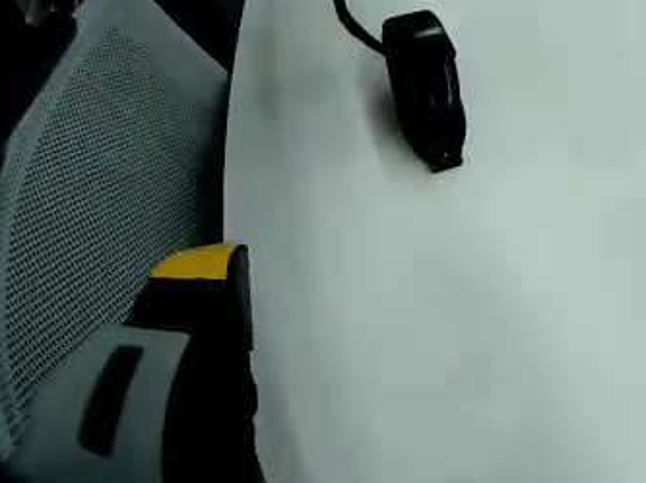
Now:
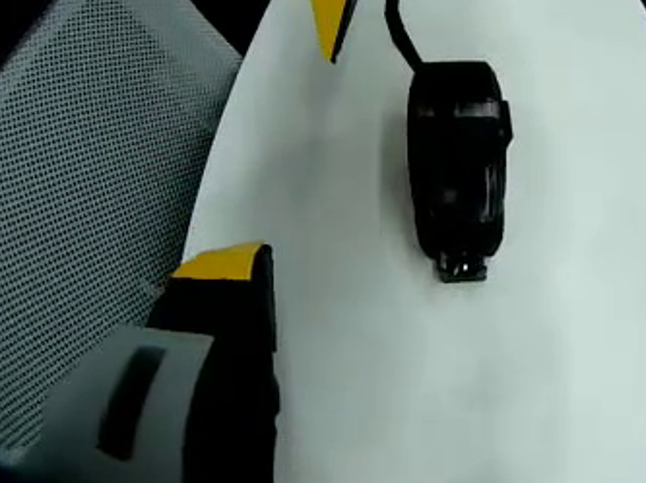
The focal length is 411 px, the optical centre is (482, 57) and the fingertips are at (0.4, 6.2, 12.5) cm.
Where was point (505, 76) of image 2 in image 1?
[444, 20]
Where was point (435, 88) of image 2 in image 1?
[401, 29]
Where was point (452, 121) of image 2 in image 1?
[414, 41]
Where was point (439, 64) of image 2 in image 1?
[398, 18]
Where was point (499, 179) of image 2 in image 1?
[455, 79]
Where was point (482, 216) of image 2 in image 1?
[447, 102]
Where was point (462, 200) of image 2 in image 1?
[437, 99]
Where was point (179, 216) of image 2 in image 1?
[208, 197]
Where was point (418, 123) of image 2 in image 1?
[392, 50]
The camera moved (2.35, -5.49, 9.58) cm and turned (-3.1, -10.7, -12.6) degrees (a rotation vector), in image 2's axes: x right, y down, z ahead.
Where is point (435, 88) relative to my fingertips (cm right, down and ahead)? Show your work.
In image 1: (401, 29)
Lens distortion: small
Corrected for the turn = (401, 29) rotated by (3.1, 10.7, 12.6) degrees = (488, -1)
Disparity in y = -1 − 88 = -89 px
Pixels from centre = -1 − 57 = -58 px
Depth = (focal length × move down − pixels from centre × move ahead) ÷ disparity = (411 × (-5.49) − (-58) × 9.58) ÷ (-89) = (-2256.39 − (-555.64)) ÷ (-89) = -1700.75 ÷ (-89) = 19.1 cm
Right of the camera = (x − centre x) × depth ÷ focal length = (435 − 482) × 19.1 ÷ 411 = -2.2 cm
Down from the camera = (y − centre y) × depth ÷ focal length = (88 − 57) × 19.1 ÷ 411 = 1.4 cm
Offset = (right, down, depth) − fingertips = (-2.2, 1.4, 19.1) − (0.4, 6.2, 12.5) = (-2.6, -4.8, 6.6) cm
Would the fingertips close on that exact spot? no
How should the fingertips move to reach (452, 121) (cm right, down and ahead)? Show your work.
In image 1: (414, 41)
Lens distortion: small
Corrected for the turn = (414, 41) rotated by (3.1, 10.7, 12.6) degrees = (498, 13)
Disparity in y = 13 − 121 = -108 px
Pixels from centre = 13 − 57 = -44 px
Depth = (focal length × move down − pixels from centre × move ahead) ÷ disparity = (411 × (-5.49) − (-44) × 9.58) ÷ (-108) = (-2256.39 − (-421.52)) ÷ (-108) = -1834.87 ÷ (-108) = 17.0 cm
Right of the camera = (x − centre x) × depth ÷ focal length = (452 − 482) × 17.0 ÷ 411 = -1.2 cm
Down from the camera = (y − centre y) × depth ÷ focal length = (121 − 57) × 17.0 ÷ 411 = 2.6 cm
Offset = (right, down, depth) − fingertips = (-1.2, 2.6, 17.0) − (0.4, 6.2, 12.5) = (-1.6, -3.6, 4.5) cm
Would the fingertips close on that exact spot? no
